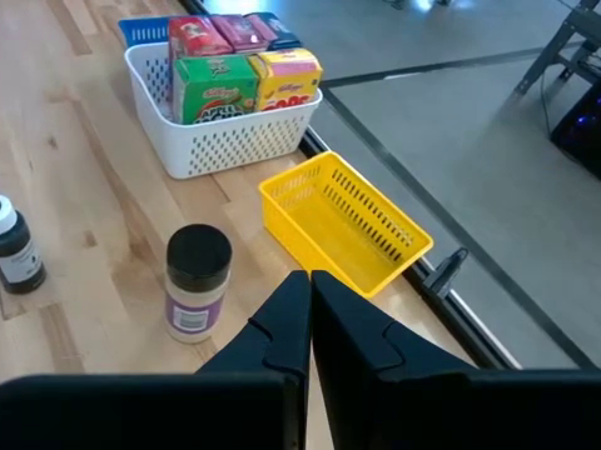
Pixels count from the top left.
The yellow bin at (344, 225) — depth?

It's about 0.466 m away.

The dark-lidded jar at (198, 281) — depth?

It's about 0.271 m away.

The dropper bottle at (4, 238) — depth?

It's about 0.274 m away.

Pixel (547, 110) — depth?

It's about 2.627 m away.

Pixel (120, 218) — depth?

It's about 0.403 m away.

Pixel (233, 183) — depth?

It's about 0.470 m away.

